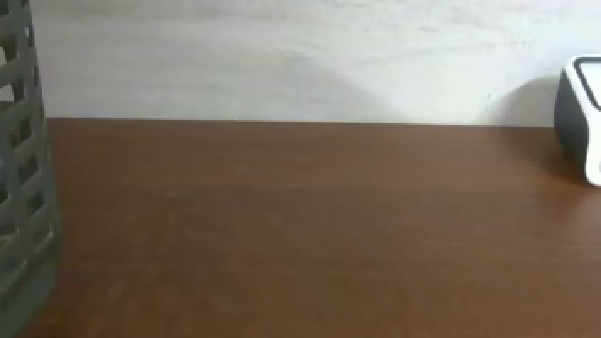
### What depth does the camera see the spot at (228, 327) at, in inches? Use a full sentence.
The estimated depth of the spot at (228, 327) from the camera is 13.6 inches.

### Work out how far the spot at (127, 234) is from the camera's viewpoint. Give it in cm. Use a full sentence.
The distance from the camera to the spot at (127, 234) is 44.0 centimeters.

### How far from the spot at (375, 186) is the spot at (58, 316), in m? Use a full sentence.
The distance separating the spot at (58, 316) and the spot at (375, 186) is roughly 0.274 meters.

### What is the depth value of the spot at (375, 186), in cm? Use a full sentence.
In this image, the depth of the spot at (375, 186) is roughly 49.6 centimeters.

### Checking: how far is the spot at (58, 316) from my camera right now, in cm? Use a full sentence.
Seen from the camera, the spot at (58, 316) lies at a depth of 35.8 centimeters.

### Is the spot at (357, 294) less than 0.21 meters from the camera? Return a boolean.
false

